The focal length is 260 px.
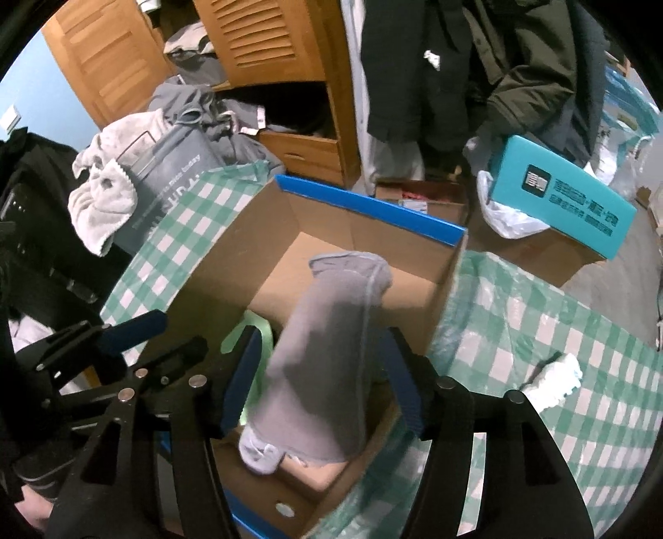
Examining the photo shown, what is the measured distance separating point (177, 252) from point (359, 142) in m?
0.52

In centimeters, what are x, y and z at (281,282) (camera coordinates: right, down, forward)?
(-5.4, 1.8, 34.3)

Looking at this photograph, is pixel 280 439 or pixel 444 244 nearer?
pixel 280 439

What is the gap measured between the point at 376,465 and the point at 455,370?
0.421 ft

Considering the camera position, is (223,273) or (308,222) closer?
(223,273)

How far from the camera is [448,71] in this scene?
0.32 meters

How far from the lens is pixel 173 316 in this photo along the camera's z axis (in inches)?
9.14

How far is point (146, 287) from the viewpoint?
1.313 ft

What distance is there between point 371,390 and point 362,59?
56.0cm

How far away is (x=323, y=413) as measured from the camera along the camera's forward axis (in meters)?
0.19

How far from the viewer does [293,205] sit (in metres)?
0.33

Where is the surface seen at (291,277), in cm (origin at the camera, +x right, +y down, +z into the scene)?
(-3.9, 1.3, 34.3)

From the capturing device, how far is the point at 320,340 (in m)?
0.22

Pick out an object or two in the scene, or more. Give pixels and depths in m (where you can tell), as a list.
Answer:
- grey roll (327, 344): 0.214 m
- box (431, 248): 0.239 m
- small white cloth (555, 379)

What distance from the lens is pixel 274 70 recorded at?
0.55 metres

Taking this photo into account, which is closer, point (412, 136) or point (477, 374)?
point (477, 374)

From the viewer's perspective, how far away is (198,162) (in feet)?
1.71

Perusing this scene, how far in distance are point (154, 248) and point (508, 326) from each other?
60.3 centimetres
